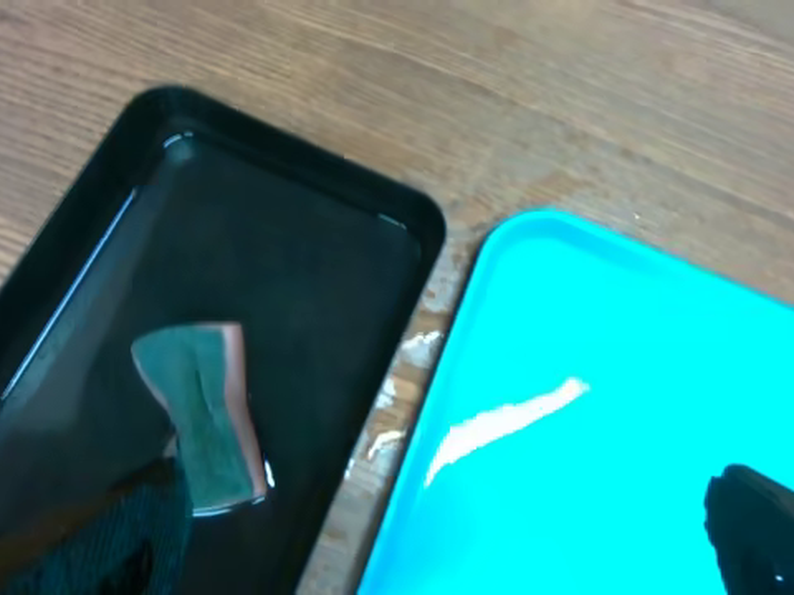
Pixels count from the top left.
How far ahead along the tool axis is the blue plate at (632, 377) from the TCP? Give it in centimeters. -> around 21.6 centimeters
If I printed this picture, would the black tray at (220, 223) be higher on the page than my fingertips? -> yes
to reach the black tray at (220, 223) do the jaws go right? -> no
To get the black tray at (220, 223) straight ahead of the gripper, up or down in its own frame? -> down
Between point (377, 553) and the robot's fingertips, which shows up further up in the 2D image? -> the robot's fingertips
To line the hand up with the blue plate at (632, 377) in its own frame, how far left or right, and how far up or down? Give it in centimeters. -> 11.6 centimeters right; 12.4 centimeters down
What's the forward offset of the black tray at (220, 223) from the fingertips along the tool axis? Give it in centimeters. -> around 23.5 centimeters
